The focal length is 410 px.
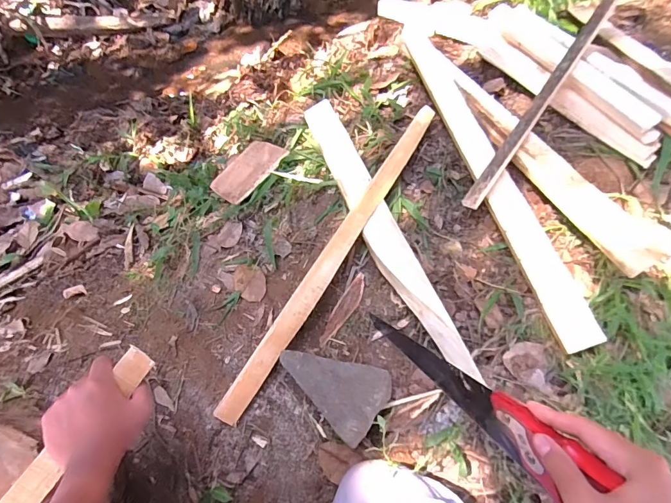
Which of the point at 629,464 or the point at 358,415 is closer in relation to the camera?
the point at 629,464

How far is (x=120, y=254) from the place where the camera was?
3.164ft

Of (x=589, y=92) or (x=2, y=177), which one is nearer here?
(x=589, y=92)

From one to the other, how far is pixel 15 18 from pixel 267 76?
132.6 centimetres

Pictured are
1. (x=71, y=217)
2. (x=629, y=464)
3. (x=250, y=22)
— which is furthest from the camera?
(x=250, y=22)

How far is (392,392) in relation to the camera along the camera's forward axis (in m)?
0.696

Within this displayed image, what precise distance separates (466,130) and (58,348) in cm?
89.9

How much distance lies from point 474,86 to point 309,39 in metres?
1.595

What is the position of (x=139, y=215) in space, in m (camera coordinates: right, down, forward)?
(-0.549, -0.100, 1.101)

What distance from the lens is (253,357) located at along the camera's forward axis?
68.9cm

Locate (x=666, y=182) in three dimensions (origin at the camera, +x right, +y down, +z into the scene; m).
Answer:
(0.599, -0.126, 0.810)

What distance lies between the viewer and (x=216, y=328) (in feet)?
2.460

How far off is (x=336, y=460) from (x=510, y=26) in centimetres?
94.7

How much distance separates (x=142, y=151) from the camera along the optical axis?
1.339 metres

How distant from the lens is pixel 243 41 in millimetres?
2121

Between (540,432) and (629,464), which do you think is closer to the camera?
(629,464)

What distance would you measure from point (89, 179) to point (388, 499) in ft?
4.139

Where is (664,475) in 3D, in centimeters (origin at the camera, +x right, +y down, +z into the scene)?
(23.7, 16.3, 32.3)

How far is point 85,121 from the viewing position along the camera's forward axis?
1567 mm

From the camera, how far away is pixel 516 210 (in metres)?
0.768

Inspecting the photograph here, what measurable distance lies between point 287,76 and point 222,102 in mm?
296

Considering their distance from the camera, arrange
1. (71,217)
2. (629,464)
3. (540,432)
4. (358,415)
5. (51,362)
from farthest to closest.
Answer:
(71,217)
(51,362)
(358,415)
(540,432)
(629,464)

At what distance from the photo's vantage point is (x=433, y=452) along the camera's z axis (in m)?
0.691
